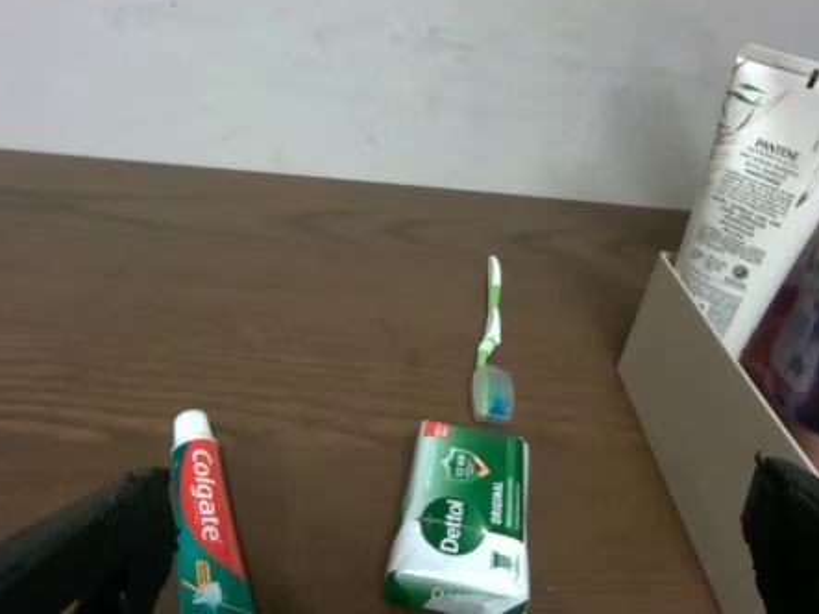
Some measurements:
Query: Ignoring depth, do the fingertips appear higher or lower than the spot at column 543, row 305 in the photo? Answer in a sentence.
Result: In the photo, the fingertips appear lower than the spot at column 543, row 305.
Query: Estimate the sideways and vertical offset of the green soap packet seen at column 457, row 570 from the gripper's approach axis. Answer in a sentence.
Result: Aligning the claw with the green soap packet seen at column 457, row 570 in the gripper's frame takes 0.4 cm to the right and 13.4 cm down.
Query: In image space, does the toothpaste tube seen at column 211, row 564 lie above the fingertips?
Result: No.
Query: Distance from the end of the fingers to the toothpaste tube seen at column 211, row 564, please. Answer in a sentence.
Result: The toothpaste tube seen at column 211, row 564 sits 18.5 cm from the gripper's fingertips.
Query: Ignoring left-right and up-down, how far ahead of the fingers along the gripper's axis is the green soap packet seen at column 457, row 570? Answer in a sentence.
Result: Along the tool axis, the green soap packet seen at column 457, row 570 sits beyond the tool tip by 9.2 cm.
